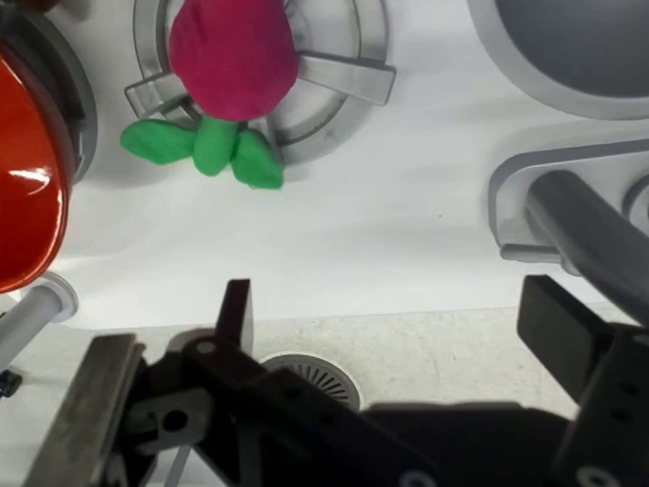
What's the as-the-crow-flies distance from point (311, 239) to point (113, 316) (metres)?

roughly 0.17 meters

Is point (592, 82) more in the foreground than point (311, 239)? Return a boolean.

true

What's the range from the camera to point (109, 396) (metres)?

roughly 0.09 meters

